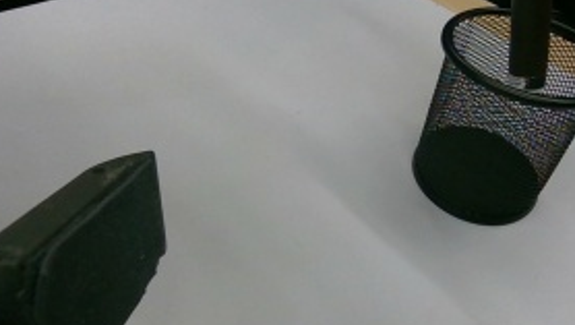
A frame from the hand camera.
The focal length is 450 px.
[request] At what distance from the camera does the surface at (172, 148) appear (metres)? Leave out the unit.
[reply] 0.302
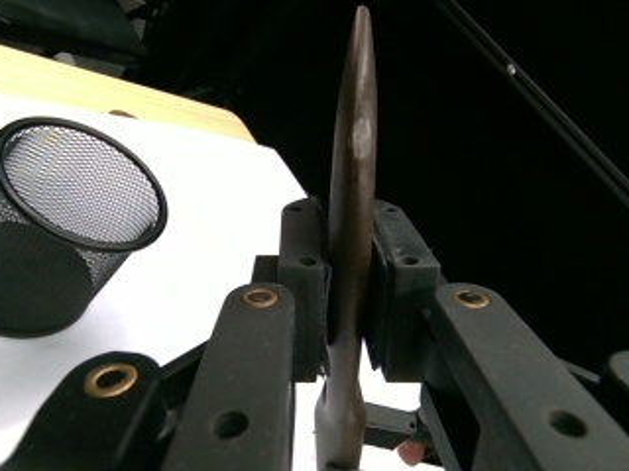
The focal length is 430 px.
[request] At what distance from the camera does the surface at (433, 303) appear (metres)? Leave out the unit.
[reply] 0.077
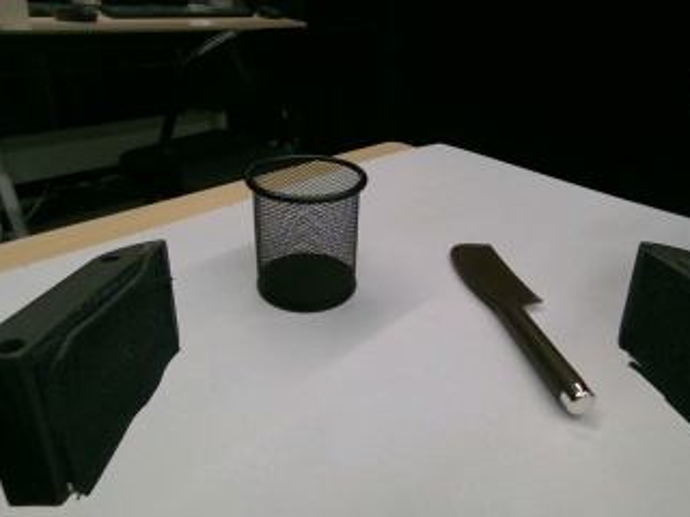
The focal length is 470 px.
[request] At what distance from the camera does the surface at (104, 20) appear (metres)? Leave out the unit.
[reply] 1.244
